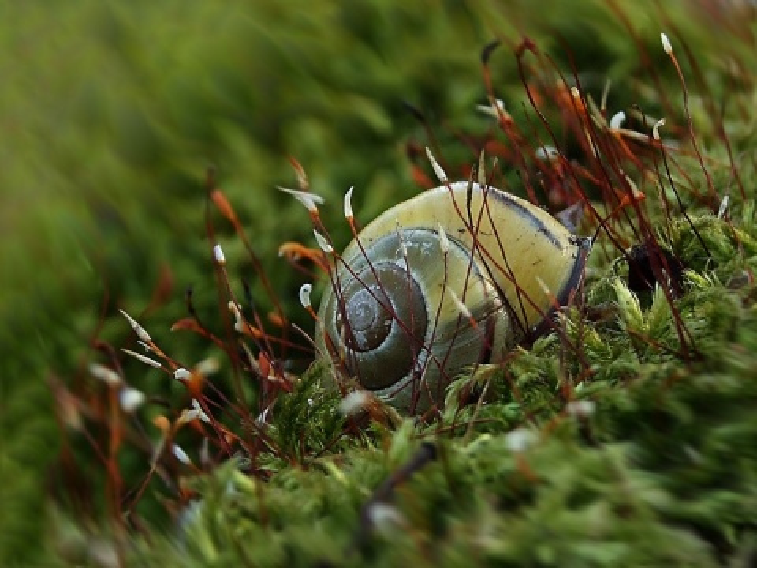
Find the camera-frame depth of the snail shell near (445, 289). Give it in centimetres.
The depth is 12.6 centimetres.

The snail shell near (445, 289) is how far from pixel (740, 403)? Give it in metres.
approx 0.034 metres

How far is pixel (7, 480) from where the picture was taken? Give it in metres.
The camera is 0.152 metres from pixel (7, 480).

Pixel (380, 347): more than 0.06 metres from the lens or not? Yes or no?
Yes.

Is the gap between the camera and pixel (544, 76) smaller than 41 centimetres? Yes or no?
Yes.

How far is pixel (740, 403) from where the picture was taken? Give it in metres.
Close to 0.097 metres.

